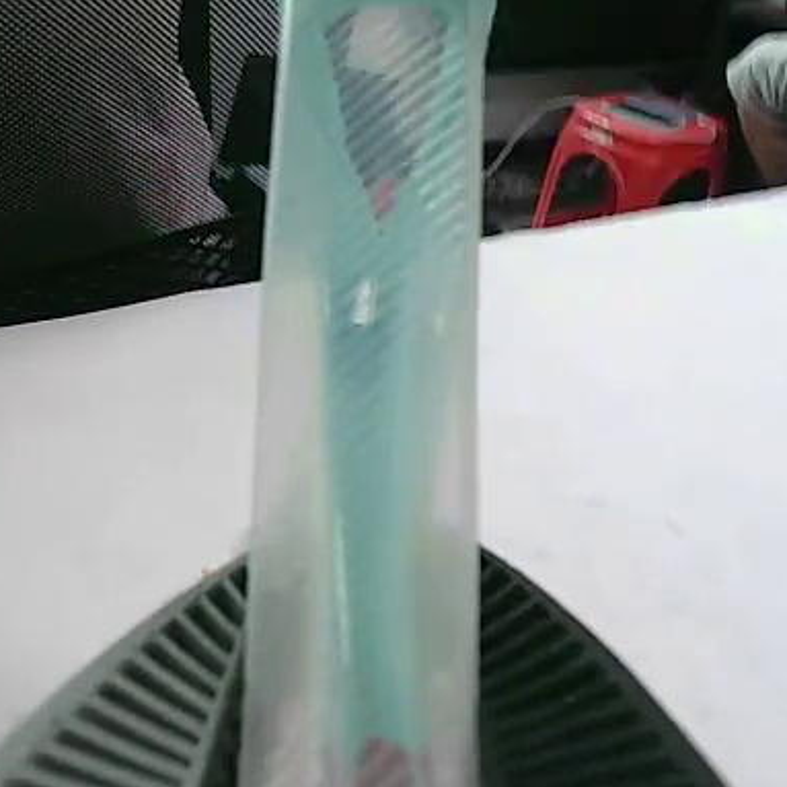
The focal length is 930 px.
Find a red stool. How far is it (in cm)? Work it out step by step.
Position in the image: (633, 151)
Edges: (549, 166), (725, 134)
Size in the image = √((725 - 549)² + (166 - 134)²) = 179 px
Real size ≈ 35.2 cm
Distance = focal length · real size / size in the image = 930 · 35.2 / 179 = 182.9 cm
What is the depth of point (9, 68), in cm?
56.4
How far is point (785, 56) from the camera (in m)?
1.562
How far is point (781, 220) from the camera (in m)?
0.694
